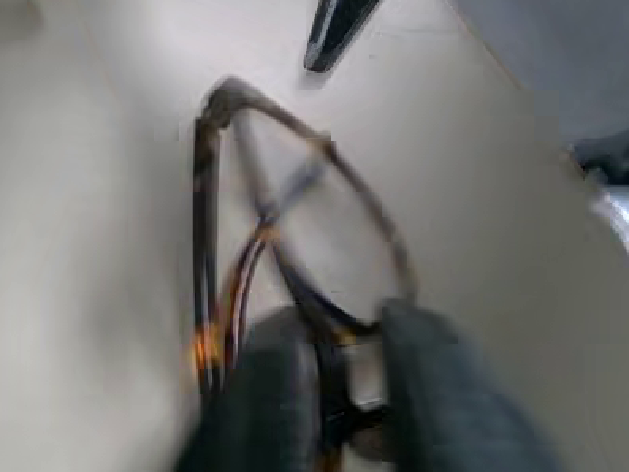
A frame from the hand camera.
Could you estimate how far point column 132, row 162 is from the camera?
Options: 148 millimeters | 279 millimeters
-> 148 millimeters
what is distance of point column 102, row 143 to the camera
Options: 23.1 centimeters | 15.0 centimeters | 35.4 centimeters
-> 15.0 centimeters
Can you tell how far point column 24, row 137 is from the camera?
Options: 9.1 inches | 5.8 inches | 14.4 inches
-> 5.8 inches
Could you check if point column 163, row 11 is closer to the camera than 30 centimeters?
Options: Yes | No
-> Yes
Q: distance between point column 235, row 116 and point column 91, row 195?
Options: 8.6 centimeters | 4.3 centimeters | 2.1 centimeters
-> 4.3 centimeters
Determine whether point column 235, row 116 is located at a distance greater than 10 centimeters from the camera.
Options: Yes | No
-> Yes
